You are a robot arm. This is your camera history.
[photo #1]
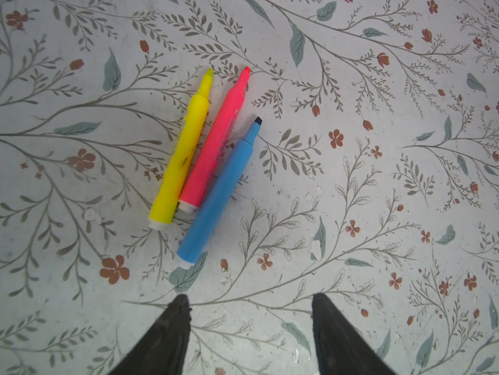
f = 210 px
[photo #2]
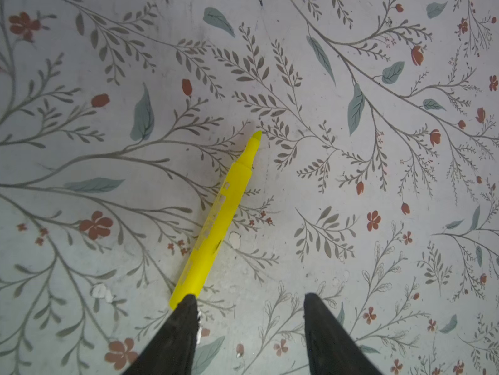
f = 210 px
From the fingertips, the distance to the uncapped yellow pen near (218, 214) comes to 5.5 cm.
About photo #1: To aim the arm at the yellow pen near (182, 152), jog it 5.0 cm left and 3.9 cm up.
